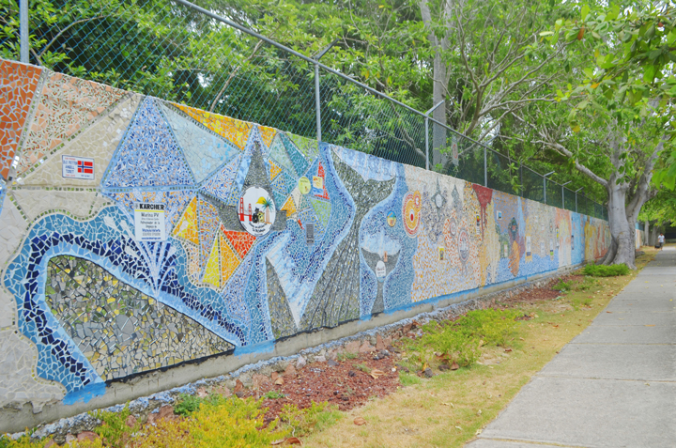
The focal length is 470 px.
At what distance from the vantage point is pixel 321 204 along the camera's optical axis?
5348 millimetres

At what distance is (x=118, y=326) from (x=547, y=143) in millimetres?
15133

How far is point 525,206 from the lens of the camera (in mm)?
12891

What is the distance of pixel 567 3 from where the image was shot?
24.8ft

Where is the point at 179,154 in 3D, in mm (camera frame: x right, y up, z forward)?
(-1263, 555, 3777)

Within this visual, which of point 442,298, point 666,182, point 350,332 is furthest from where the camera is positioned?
point 442,298

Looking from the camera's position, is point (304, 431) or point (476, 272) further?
point (476, 272)

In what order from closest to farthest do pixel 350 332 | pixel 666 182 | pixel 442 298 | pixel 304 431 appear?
pixel 666 182
pixel 304 431
pixel 350 332
pixel 442 298

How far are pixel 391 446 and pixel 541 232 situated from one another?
12.4 m

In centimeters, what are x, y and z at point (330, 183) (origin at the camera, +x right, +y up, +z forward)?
(-8, 47, 555)

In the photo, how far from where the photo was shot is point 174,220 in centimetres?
367

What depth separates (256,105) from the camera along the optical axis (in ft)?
15.8

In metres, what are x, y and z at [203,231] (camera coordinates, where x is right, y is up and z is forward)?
(-1.11, -0.06, 3.91)

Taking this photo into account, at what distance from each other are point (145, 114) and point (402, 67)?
6695 millimetres

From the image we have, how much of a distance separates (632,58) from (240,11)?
28.6ft

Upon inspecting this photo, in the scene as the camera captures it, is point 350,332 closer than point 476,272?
Yes

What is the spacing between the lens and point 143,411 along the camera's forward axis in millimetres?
3305

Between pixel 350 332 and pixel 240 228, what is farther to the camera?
pixel 350 332

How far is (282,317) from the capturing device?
15.3 ft

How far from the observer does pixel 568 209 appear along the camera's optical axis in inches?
727

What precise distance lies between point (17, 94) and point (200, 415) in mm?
2269

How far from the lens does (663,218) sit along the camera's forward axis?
1821 inches

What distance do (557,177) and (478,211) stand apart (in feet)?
38.3
